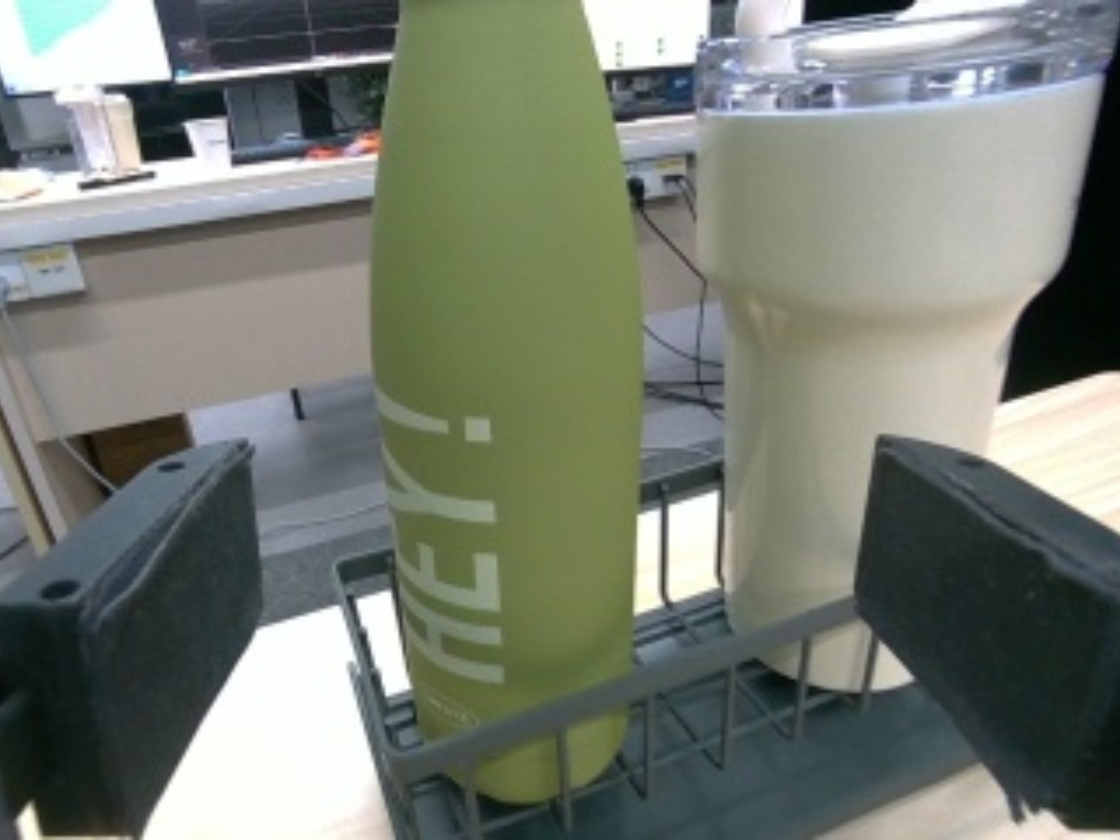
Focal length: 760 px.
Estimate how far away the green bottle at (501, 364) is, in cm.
18.3
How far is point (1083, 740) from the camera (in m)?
0.07
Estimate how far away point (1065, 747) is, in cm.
6.9
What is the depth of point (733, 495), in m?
0.26
